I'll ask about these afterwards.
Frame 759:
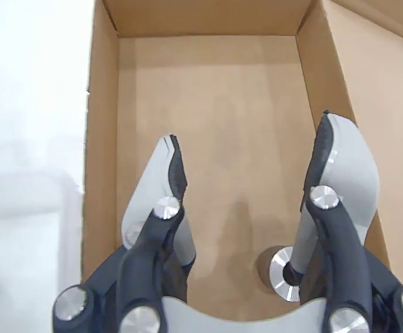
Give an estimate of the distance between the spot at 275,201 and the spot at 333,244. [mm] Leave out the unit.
201

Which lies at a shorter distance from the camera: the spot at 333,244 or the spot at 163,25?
spot at 333,244

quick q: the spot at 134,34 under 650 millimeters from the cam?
yep

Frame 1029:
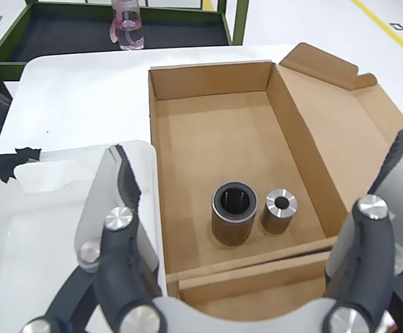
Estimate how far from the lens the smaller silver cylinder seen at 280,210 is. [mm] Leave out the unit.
332

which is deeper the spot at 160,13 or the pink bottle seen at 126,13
spot at 160,13

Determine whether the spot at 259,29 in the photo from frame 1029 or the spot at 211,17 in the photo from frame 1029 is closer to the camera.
spot at 211,17 in the photo from frame 1029

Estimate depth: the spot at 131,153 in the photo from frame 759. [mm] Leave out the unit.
283

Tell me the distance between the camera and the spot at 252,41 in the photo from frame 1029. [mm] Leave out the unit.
1648

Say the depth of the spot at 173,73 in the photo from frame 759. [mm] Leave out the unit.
301

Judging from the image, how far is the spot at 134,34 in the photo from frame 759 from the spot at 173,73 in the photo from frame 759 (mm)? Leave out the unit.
60

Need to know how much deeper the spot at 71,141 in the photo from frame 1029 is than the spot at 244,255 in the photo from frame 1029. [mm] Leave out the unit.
112

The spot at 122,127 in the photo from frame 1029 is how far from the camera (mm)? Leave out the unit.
481

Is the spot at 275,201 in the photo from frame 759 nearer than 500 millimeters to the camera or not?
yep

